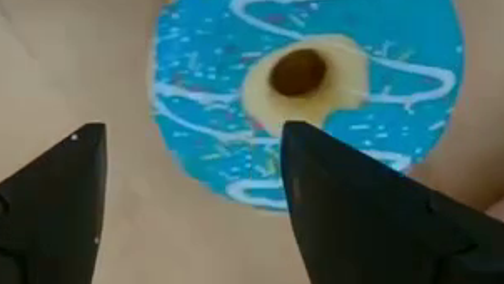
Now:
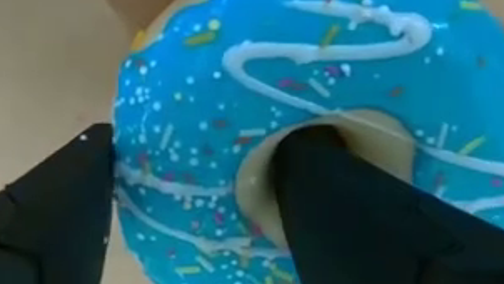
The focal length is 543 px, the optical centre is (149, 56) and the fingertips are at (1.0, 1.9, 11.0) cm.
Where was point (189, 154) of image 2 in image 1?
[209, 71]
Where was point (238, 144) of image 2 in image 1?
[242, 63]
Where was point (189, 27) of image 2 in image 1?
out of view
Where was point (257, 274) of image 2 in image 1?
[261, 157]
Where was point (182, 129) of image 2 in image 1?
[203, 54]
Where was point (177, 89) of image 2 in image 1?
[199, 27]
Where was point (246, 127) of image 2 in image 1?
[247, 51]
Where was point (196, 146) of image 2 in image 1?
[213, 65]
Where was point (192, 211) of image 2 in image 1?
[212, 112]
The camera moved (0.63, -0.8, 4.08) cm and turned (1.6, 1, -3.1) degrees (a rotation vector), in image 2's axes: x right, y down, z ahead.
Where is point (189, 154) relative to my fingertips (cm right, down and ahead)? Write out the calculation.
Same point in image 1: (209, 71)
Lens distortion: small
Corrected for the turn = (209, 71) rotated by (-1.6, -1, 3.1) degrees = (198, 89)
Parallax in y = 89 − 154 = -65 px
Pixels from centre = 89 − 56 = 33 px
Depth = (focal length × move down − pixels from centre × move ahead) / parallax = (543 × (-0.8) − 33 × 4.08) / (-65) = (-434.4 − 134.64) / (-65) = -569.04 / (-65) = 8.8 cm
Right of the camera = (x − centre x) × depth / focal length = (189 − 149) × 8.8 / 543 = 0.6 cm
Down from the camera = (y − centre y) × depth / focal length = (154 − 56) × 8.8 / 543 = 1.6 cm
From the fingertips = (right, down, depth) − fingertips = (0.6, 1.6, 8.8) − (1.0, 1.9, 11.0) = (-0.4, -0.3, -2.2) cm
Is that point where the fingertips would close? maybe
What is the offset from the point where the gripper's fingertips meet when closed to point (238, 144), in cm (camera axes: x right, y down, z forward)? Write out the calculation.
Same point in image 1: (242, 63)
Lens distortion: small
Corrected for the turn = (242, 63) rotated by (-1.6, -1, 3.1) degrees = (231, 83)
Parallax in y = 83 − 144 = -61 px
Pixels from centre = 83 − 56 = 27 px
Depth = (focal length × move down − pixels from centre × move ahead) / parallax = (543 × (-0.8) − 27 × 4.08) / (-61) = (-434.4 − 110.16) / (-61) = -544.56 / (-61) = 8.9 cm
Right of the camera = (x − centre x) × depth / focal length = (238 − 149) × 8.9 / 543 = 1.5 cm
Down from the camera = (y − centre y) × depth / focal length = (144 − 56) × 8.9 / 543 = 1.4 cm
From the fingertips = (right, down, depth) − fingertips = (1.5, 1.4, 8.9) − (1.0, 1.9, 11.0) = (0.5, -0.5, -2.1) cm
Is that point where the fingertips would close? maybe
